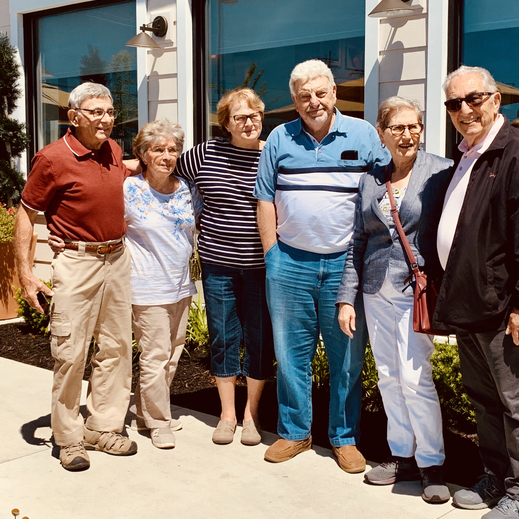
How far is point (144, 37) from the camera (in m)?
6.473
